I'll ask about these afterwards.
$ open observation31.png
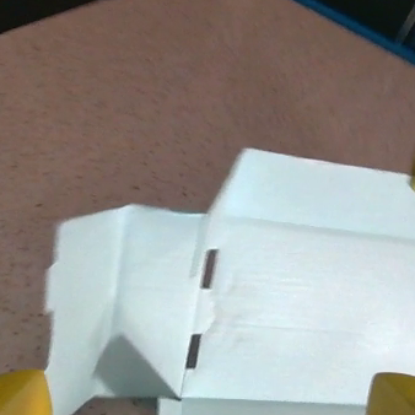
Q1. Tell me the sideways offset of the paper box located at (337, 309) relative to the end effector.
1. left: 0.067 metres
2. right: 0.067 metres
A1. 2.

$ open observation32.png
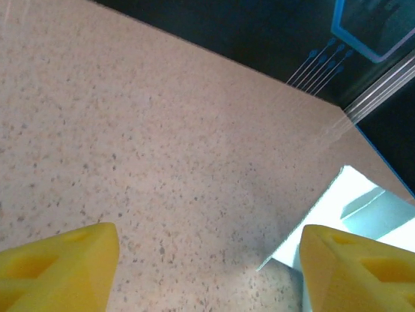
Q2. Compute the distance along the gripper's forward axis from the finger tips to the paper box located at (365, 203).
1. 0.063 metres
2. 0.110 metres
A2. 2.

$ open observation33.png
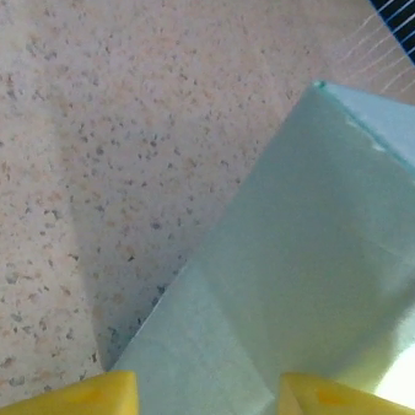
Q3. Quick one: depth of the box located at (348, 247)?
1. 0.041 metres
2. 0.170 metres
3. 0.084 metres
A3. 3.

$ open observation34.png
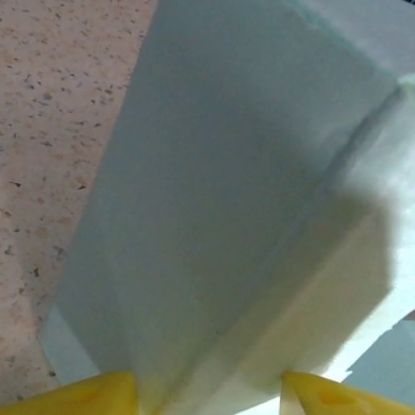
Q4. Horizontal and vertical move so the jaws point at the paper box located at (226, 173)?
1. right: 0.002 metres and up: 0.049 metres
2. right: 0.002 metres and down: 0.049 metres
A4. 1.

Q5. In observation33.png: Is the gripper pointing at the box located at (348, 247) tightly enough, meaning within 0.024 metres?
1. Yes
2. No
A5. 2.

